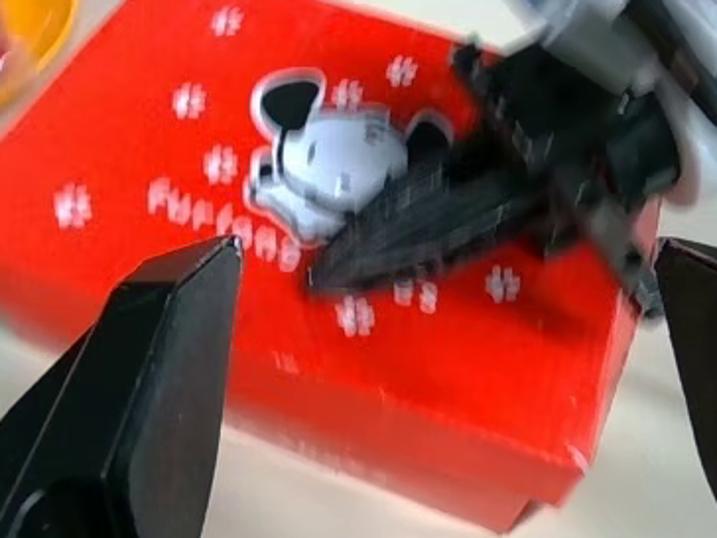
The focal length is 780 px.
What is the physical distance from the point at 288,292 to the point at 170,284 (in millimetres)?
166

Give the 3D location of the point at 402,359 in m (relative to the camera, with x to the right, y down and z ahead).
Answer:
(0.014, 0.027, 0.236)

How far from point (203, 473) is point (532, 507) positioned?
199 millimetres

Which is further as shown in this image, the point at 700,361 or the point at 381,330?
the point at 381,330

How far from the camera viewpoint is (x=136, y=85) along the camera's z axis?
0.300 m

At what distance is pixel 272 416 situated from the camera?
0.266m

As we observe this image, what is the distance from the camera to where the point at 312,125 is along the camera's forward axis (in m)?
0.286

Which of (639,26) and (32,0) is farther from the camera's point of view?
(32,0)

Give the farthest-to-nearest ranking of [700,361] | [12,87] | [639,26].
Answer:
[12,87]
[639,26]
[700,361]

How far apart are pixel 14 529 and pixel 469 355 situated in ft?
0.612

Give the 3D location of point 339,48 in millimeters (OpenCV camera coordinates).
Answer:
(-7, -89, 311)

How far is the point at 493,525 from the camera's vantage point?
0.874 ft

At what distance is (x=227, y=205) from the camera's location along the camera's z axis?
0.266 m

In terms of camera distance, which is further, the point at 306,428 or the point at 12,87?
the point at 12,87

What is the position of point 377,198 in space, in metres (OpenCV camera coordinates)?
(0.006, -0.023, 0.246)

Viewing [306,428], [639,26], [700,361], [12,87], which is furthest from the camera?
[12,87]

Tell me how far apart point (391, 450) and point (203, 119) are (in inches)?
5.40

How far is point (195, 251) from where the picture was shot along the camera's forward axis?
99 mm

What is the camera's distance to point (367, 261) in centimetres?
23.1

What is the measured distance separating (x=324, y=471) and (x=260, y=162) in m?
0.112

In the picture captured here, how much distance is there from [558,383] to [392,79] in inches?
5.37

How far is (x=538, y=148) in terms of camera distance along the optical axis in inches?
8.03

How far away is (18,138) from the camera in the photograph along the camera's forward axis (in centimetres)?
28.5
